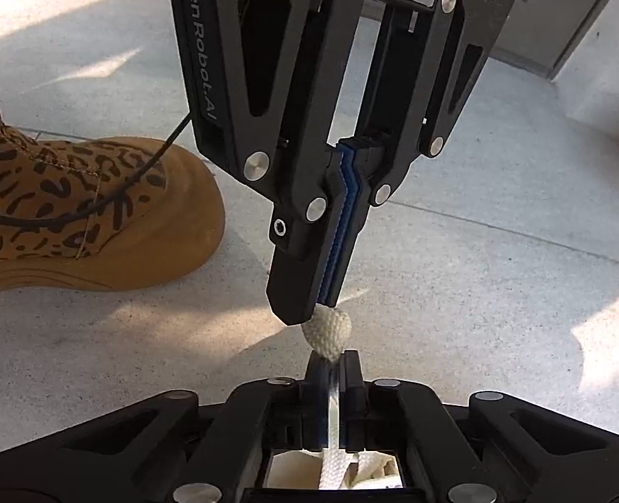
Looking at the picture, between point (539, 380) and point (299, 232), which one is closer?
point (299, 232)

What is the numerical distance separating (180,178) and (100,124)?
13.9cm

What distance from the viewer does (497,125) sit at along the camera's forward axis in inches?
18.94

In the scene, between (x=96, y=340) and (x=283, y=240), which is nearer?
(x=283, y=240)

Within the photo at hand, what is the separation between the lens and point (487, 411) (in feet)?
0.290

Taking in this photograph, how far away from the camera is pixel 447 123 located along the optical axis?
0.494 ft

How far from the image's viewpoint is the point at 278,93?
9.9cm

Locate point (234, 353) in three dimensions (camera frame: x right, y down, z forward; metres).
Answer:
(-0.049, 0.066, 0.296)

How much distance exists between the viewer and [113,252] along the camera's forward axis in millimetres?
266

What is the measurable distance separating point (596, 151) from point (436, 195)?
28.7cm

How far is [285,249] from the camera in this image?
13.7 cm

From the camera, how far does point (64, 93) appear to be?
14.85 inches

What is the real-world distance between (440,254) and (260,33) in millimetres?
307

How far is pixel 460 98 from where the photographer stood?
0.486 ft

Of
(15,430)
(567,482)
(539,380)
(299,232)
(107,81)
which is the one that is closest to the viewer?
(567,482)

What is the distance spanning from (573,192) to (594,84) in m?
0.166

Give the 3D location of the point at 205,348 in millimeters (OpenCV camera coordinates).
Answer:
(-67, 62, 294)
